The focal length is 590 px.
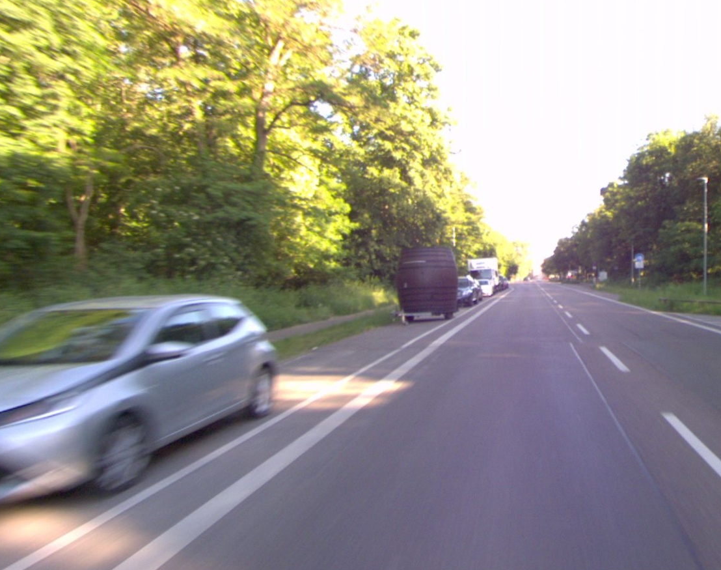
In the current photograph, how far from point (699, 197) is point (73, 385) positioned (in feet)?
170

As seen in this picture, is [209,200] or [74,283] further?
[209,200]

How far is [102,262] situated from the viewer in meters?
23.1

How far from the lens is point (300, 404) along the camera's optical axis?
28.4 feet

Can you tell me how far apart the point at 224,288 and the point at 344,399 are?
49.3ft

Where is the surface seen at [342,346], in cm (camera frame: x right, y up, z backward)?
(-25, -154, -1577)

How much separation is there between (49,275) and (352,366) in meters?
12.7

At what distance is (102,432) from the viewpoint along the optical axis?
498 centimetres

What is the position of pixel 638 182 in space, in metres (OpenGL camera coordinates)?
(27.72, 10.42, -54.43)

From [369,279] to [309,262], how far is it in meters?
10.5

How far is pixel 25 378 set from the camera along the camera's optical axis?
5.47 meters

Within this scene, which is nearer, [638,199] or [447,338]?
[447,338]

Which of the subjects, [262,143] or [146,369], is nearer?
[146,369]

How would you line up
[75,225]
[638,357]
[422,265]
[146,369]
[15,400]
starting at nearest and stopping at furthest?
[15,400]
[146,369]
[638,357]
[422,265]
[75,225]

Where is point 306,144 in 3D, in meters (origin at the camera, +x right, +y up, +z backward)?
(-2.22, 6.93, -30.99)

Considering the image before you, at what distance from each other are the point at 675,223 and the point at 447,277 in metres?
35.8

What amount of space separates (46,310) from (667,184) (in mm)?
55230

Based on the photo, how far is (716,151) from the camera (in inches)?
1706

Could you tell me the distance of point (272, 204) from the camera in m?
24.6

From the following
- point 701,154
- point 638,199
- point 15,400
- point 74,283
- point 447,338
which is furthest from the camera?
point 638,199

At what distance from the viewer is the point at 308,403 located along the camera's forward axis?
865 centimetres

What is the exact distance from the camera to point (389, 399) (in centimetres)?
848

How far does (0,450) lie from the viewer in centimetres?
471
